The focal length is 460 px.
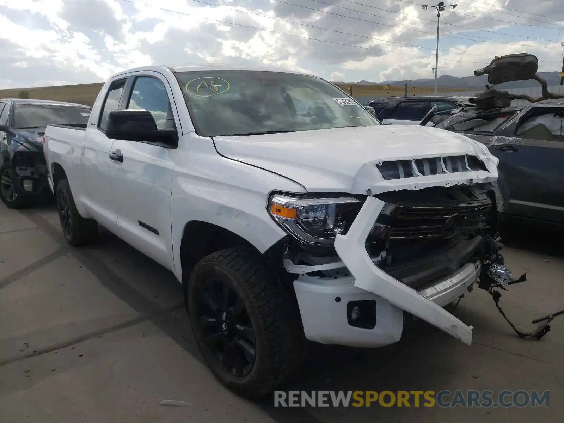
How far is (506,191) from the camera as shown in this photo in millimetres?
3340

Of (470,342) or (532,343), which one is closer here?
(470,342)

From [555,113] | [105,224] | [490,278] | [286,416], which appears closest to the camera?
[286,416]

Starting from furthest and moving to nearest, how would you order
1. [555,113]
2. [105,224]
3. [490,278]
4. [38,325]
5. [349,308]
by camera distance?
[555,113], [105,224], [38,325], [490,278], [349,308]

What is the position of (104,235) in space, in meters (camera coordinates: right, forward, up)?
(-2.25, 5.82, -0.31)

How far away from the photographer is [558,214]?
458cm

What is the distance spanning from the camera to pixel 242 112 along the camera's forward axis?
3059 millimetres

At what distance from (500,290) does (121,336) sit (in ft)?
10.3

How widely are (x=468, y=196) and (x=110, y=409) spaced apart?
7.49 ft

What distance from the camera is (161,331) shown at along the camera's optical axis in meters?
3.36

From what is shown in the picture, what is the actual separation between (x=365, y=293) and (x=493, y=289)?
2436 millimetres

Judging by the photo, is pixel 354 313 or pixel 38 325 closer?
pixel 354 313

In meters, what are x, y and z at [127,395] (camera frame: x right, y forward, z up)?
(-0.88, 2.62, -1.05)

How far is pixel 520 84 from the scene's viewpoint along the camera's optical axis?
22078 mm

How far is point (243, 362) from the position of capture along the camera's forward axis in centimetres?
254

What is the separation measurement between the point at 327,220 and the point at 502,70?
3.99 meters

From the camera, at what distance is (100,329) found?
11.2ft

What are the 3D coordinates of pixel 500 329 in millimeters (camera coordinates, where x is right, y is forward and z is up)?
(1583, 3316, -851)

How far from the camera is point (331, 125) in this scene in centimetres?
328

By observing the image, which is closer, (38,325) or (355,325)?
(355,325)

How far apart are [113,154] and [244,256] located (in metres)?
1.88

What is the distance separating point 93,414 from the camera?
8.08ft

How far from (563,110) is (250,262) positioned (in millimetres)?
4304
